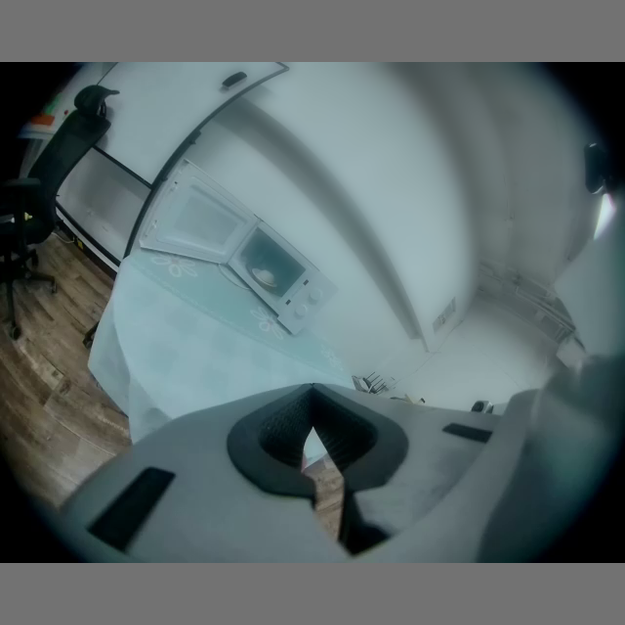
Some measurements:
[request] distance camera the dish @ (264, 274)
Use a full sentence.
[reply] In this image, the depth of the dish @ (264, 274) is roughly 59.3 centimetres.
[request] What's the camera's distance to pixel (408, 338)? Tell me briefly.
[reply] Pixel (408, 338) is at a depth of 204.4 centimetres.
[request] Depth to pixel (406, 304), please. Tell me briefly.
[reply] The distance from the camera to pixel (406, 304) is 154.1 centimetres.
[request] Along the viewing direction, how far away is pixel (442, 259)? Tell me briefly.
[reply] Pixel (442, 259) lies at roughly 126.3 centimetres from the camera.
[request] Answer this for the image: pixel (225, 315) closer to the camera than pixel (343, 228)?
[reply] Yes
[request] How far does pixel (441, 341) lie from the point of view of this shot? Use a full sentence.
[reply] The distance between the camera and pixel (441, 341) comes out to 230.8 centimetres.
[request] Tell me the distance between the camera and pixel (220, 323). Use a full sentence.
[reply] From the viewpoint of this photo, pixel (220, 323) is 33.1 centimetres away.
